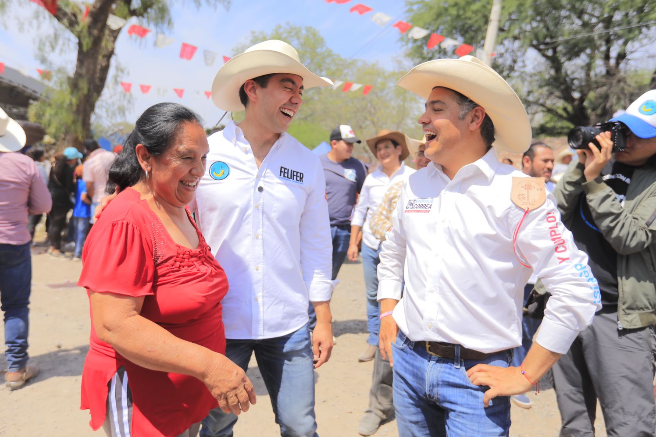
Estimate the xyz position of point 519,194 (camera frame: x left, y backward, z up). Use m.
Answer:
(-0.70, -1.78, 0.09)

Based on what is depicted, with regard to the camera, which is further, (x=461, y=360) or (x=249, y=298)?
(x=249, y=298)

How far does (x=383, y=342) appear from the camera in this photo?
7.44 feet

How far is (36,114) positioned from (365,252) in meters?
12.6

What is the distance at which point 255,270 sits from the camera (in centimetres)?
232

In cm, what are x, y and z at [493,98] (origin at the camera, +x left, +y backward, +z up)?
(-66, -194, 48)

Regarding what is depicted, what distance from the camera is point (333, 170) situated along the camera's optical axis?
20.3ft

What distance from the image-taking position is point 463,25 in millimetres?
17130

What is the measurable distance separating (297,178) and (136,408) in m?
1.28

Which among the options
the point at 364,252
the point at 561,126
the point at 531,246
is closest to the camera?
the point at 531,246

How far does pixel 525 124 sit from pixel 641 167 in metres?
1.05

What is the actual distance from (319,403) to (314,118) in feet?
104

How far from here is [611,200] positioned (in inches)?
92.5

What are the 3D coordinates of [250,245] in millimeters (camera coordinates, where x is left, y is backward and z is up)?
(371, -2313, -130)

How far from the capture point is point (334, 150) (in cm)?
633

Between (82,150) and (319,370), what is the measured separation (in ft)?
33.3

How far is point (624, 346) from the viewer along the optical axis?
248 cm

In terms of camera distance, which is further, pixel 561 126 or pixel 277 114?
pixel 561 126

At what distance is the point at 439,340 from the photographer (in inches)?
74.6

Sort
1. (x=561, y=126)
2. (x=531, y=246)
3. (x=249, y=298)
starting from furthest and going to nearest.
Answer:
(x=561, y=126)
(x=249, y=298)
(x=531, y=246)

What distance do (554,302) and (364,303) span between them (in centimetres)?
582

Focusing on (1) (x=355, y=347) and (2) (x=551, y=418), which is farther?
(1) (x=355, y=347)

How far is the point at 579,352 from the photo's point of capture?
2.68 meters
